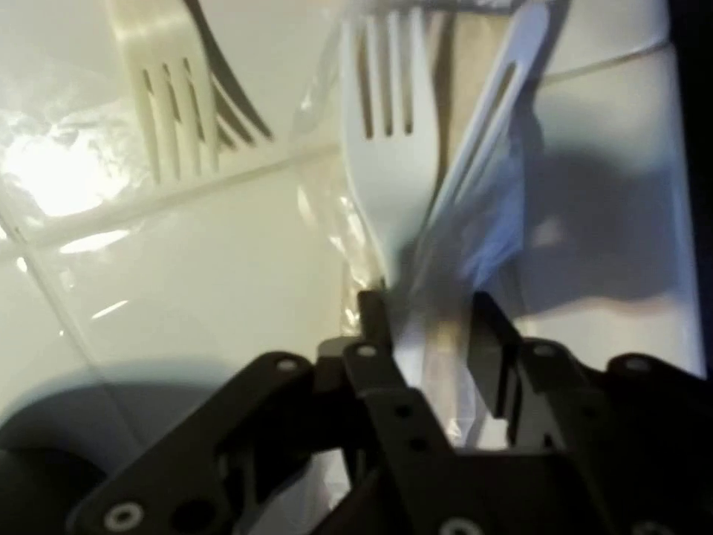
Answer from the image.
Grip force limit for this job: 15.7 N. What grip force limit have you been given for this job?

My grip force limit for this job is 15.7 N.

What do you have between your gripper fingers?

Plastic cutlery in clear wrapping

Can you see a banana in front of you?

No, there is no banana in view.

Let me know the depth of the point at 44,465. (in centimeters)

20.5 centimeters

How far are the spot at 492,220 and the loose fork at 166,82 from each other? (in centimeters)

10.7 centimeters

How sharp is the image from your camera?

Somewhat blurry, with bright glare

